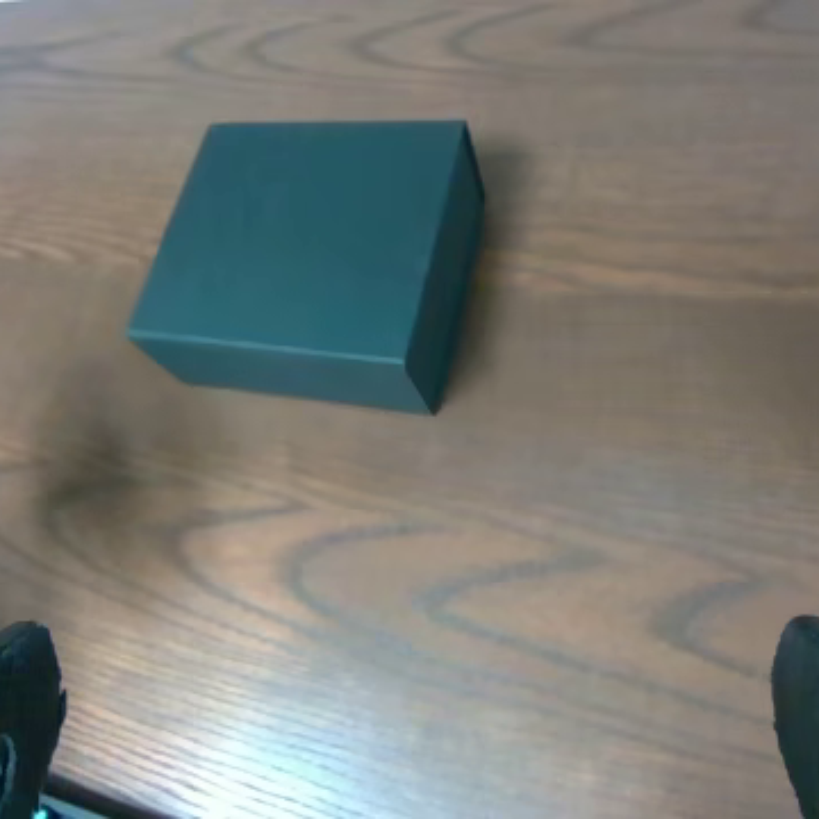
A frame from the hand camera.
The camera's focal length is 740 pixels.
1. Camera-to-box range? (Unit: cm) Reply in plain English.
From the viewpoint of this photo, the box is 46.7 centimetres away.
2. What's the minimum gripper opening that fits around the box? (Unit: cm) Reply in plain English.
Measured across, the box comes to 21.4 centimetres.
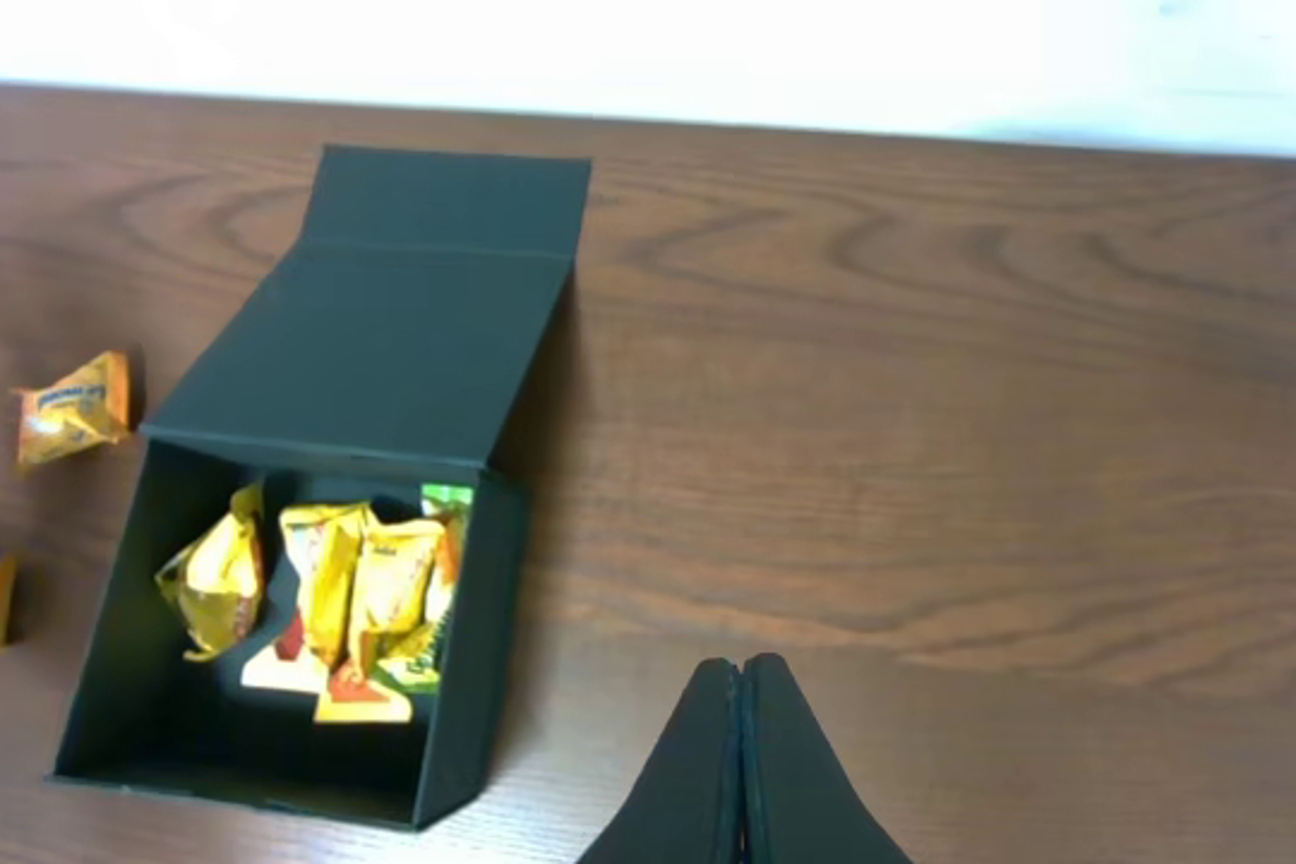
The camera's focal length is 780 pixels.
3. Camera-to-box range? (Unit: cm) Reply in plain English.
From the viewpoint of this photo, the box is 45.0 centimetres away.
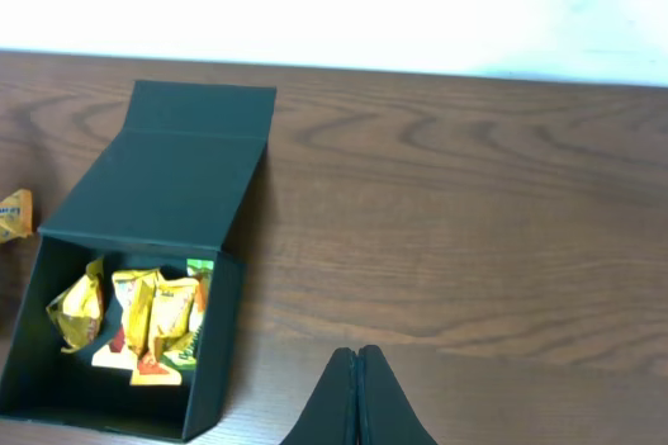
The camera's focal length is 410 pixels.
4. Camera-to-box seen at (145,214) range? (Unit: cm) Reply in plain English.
From the viewpoint of this photo, the box seen at (145,214) is 44.8 centimetres away.
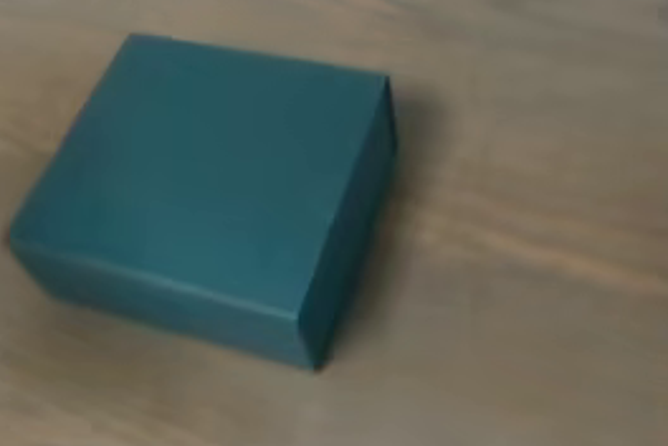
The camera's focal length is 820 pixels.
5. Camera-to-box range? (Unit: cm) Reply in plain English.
From the viewpoint of this photo, the box is 50.8 centimetres away.
